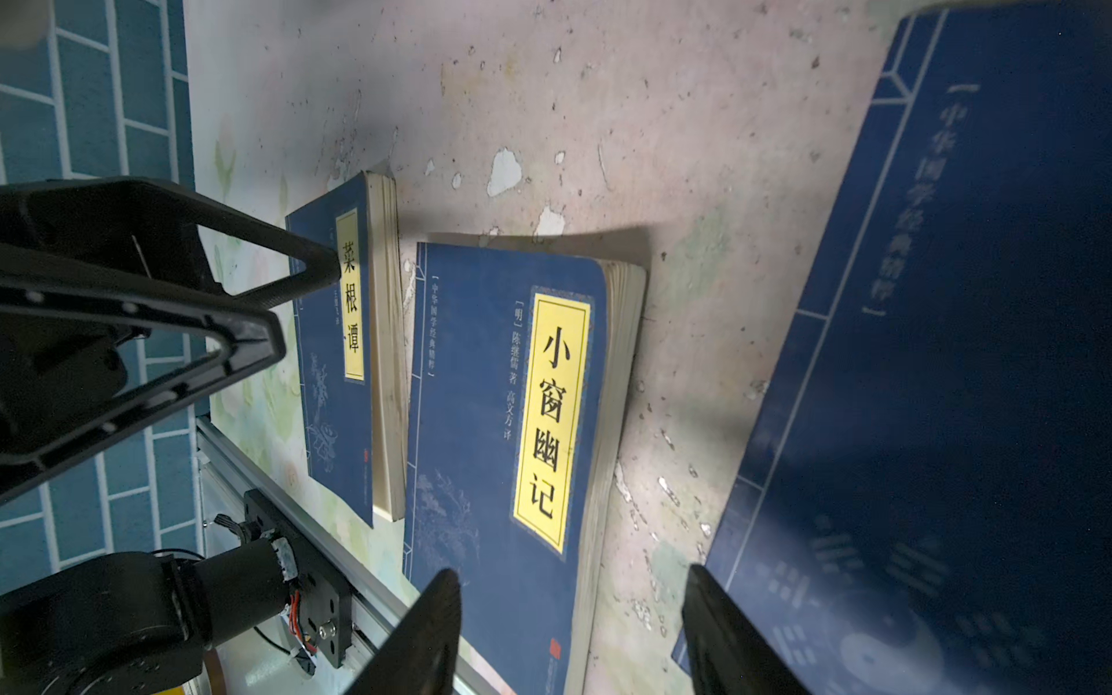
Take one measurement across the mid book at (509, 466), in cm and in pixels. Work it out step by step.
True span ~ 18.1 cm
Endpoints: (489, 664), (532, 253)
Span in the image = sqrt((532 - 489)**2 + (664 - 253)**2) = 413 px
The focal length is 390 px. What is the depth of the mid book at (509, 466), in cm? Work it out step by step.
Distance from the camera = focal length * true span / span in the image = 390 * 18.1 / 413 = 17.1 cm
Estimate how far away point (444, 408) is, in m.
0.201
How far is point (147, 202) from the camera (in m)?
0.153
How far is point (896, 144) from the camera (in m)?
0.096
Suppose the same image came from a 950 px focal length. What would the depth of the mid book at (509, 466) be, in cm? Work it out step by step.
Distance from the camera = focal length * true span / span in the image = 950 * 18.1 / 413 = 41.6 cm
